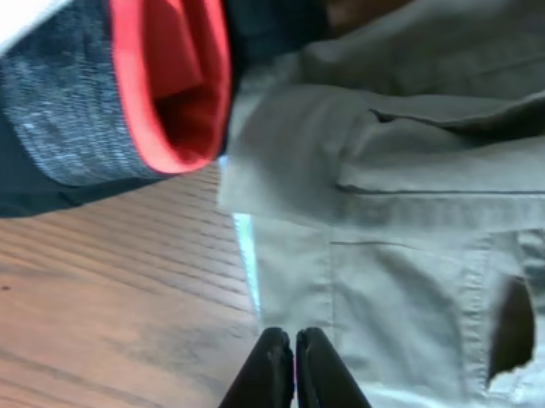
The distance separating the surface at (214, 369) and the surface at (183, 40) is roughly 19.1cm.
Seen from the camera, the surface at (106, 207) lies at a depth of 24.9cm.
The surface at (200, 86) lies at roughly 14.9cm from the camera.
Straight-line distance, the surface at (492, 90) to the surface at (200, 86): 12.7cm.
The range from the camera to the surface at (492, 90) is 19.3cm.
The straight-line distance between the surface at (113, 389) and the surface at (62, 47) is 22.4cm.
From the viewpoint of this photo, the surface at (113, 389) is 28.1cm away.
In camera coordinates, the surface at (62, 47) has a depth of 12.1cm.
